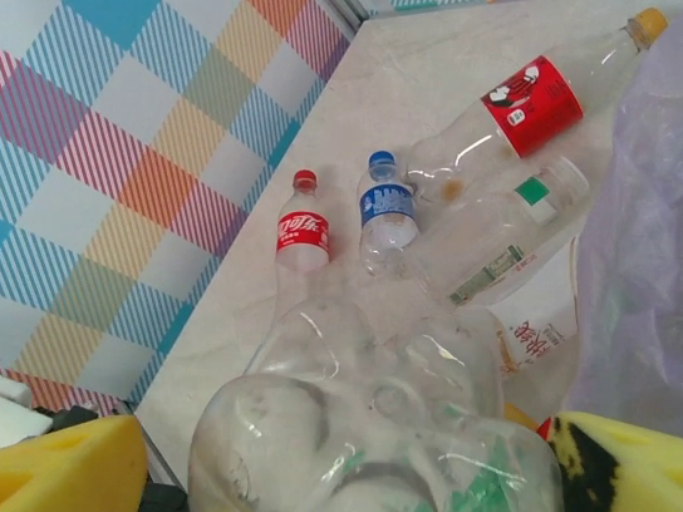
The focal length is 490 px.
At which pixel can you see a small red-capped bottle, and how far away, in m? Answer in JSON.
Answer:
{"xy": [301, 234], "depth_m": 0.555}

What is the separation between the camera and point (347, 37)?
842mm

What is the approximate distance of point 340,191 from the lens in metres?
0.637

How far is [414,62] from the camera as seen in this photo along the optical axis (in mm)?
661

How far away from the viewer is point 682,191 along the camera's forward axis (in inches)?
3.88

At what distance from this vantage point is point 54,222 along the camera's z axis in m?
0.627

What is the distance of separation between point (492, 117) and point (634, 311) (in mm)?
389

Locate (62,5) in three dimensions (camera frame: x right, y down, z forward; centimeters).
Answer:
(-33.0, -29.6, 57.2)

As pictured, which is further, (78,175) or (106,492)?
(78,175)

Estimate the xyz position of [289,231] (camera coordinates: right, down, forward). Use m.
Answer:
(-0.059, -0.028, 0.563)

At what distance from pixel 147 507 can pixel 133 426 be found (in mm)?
124

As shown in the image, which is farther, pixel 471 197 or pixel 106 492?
pixel 471 197

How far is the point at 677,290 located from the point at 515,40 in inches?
21.76

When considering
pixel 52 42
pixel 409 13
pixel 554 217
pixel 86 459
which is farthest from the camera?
pixel 409 13

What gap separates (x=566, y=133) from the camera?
46.3cm

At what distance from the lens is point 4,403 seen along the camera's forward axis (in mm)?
148

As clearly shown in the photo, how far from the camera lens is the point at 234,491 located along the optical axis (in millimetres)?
85

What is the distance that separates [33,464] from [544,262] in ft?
1.139
